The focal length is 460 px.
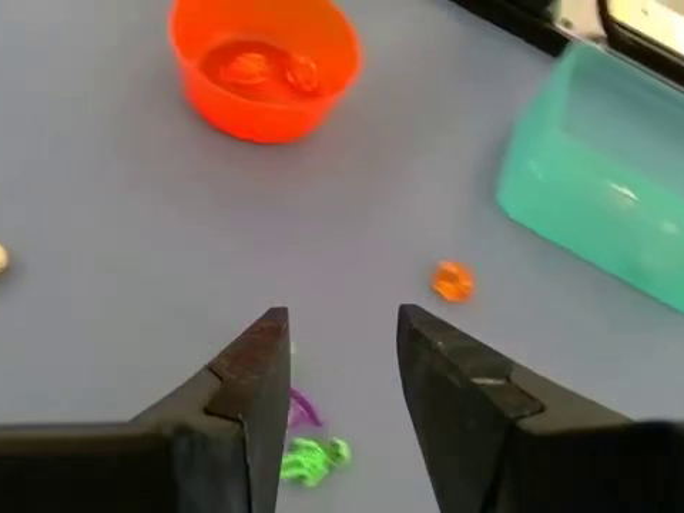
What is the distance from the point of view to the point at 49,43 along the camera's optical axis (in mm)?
278

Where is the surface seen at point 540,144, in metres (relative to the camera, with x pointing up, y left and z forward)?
(0.068, -0.119, 0.290)

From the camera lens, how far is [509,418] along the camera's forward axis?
64 millimetres

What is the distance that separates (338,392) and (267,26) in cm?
25.3

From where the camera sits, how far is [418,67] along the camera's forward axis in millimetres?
376

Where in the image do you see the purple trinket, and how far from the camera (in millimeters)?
[302,408], 228 millimeters

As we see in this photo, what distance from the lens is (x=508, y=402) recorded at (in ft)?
0.219

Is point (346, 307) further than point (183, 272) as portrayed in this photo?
Yes

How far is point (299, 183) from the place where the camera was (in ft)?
0.951

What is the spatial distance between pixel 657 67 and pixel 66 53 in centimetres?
54.2

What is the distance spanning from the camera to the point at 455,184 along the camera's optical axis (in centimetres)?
33.1

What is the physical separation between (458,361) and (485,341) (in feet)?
0.704

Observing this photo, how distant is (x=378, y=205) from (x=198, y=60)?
154 mm

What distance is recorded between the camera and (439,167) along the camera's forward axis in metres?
0.333

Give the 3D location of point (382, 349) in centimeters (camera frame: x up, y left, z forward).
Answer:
(-5.2, -2.2, 25.8)

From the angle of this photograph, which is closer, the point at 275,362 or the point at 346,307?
the point at 275,362

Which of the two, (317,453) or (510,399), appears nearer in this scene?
(510,399)

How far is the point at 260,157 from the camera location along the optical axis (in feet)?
0.947
